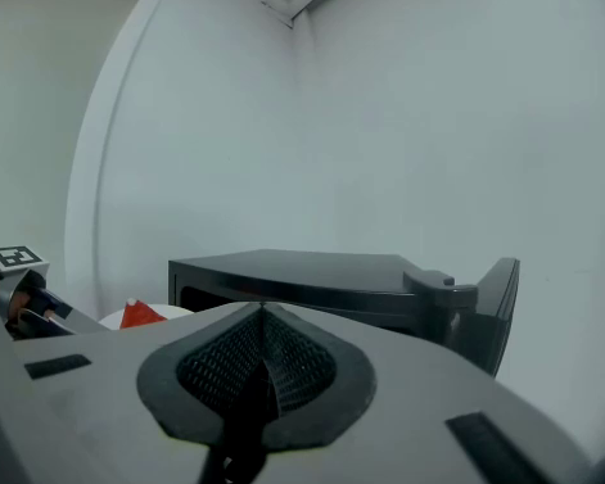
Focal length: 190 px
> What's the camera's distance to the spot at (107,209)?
about 41.5 cm
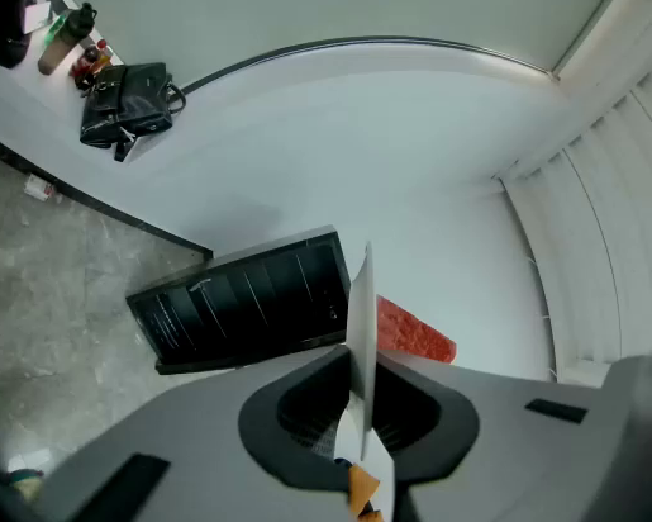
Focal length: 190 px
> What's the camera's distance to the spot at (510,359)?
about 111.8 cm
